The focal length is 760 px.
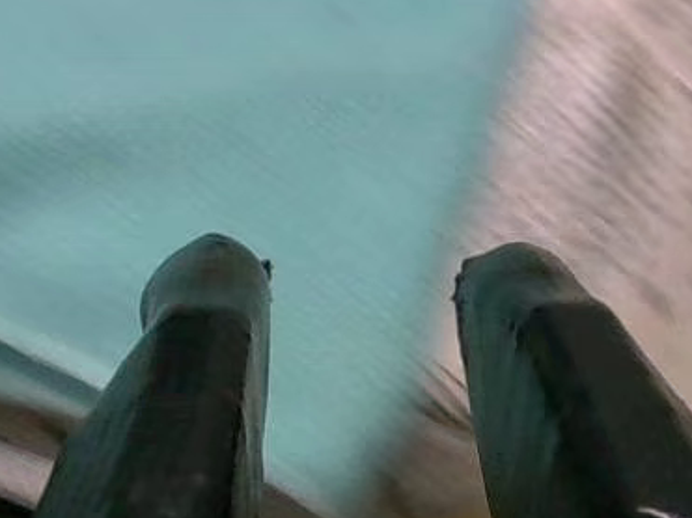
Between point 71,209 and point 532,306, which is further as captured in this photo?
point 71,209

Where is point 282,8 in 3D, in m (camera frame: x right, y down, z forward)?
(-0.018, -0.070, 0.212)

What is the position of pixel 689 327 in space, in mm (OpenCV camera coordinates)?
(77, 15, 177)

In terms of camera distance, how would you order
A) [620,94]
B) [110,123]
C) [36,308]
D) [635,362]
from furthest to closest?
[620,94] → [110,123] → [36,308] → [635,362]

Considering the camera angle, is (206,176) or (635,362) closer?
(635,362)

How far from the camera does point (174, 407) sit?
0.208 feet

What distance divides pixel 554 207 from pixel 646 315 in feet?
0.11

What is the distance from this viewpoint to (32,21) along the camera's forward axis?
198mm

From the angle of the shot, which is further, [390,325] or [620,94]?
[620,94]

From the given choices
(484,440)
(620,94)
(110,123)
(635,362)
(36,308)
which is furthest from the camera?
(620,94)

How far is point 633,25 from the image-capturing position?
233mm

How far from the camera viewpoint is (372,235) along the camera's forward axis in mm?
178

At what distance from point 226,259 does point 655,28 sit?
7.41 inches

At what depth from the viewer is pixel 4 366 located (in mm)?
162

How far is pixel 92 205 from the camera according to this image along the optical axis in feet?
0.56

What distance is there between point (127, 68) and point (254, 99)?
1.33 inches

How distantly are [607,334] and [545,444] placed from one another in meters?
0.01

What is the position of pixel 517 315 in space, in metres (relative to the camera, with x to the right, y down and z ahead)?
(0.018, 0.006, 0.081)

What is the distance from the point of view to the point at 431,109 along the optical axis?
7.96 inches

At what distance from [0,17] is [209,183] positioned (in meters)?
0.08

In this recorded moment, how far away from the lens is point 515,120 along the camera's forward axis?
0.21m

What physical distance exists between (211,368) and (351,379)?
94 mm

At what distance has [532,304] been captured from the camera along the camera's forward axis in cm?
8.0
